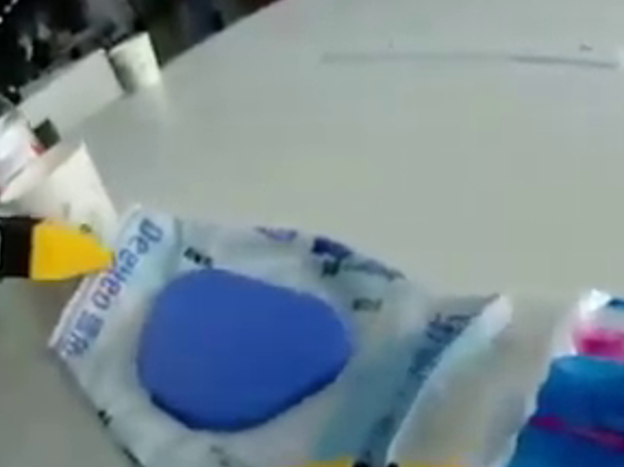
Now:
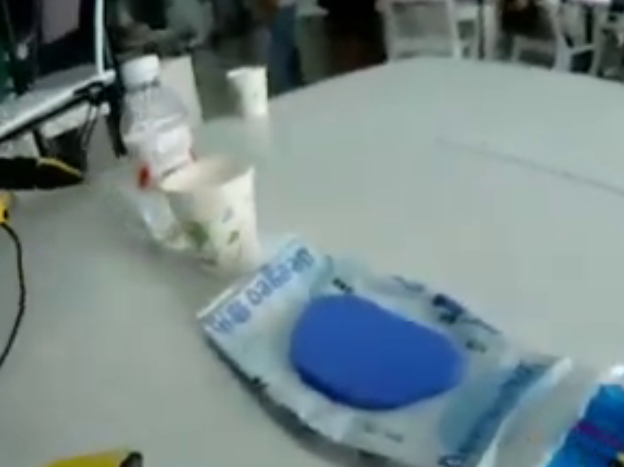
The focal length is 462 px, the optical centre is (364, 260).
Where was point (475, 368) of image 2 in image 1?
[369, 339]
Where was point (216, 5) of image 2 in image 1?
out of view
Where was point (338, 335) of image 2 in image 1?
[190, 329]
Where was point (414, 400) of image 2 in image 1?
[290, 406]
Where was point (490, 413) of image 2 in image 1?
[392, 410]
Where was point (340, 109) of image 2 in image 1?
[235, 54]
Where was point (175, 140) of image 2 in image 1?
[12, 141]
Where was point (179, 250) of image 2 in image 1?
hidden
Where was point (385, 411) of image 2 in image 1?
[252, 430]
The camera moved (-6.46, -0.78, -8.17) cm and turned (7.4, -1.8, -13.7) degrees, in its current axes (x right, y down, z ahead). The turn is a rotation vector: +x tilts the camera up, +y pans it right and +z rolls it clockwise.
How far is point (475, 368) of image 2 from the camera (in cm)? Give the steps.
In image 1: (369, 339)
Lens distortion: small
Without the rotation = (369, 339) rotated by (-7.4, 1.8, 13.7) degrees = (357, 402)
Disparity in x = 357 − 475 = -118 px
Pixels from centre = 357 − 364 = -7 px
Depth = (focal length × move right − pixels from centre × move ahead) / disparity = (462 × (-6.46) − (-7) × (-8.17)) / (-118) = (-2984.52 − 57.19) / (-118) = -3041.71 / (-118) = 25.8 cm
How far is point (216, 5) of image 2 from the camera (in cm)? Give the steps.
In image 1: out of view, so can't triangulate
Depth ≈ 414.8 cm
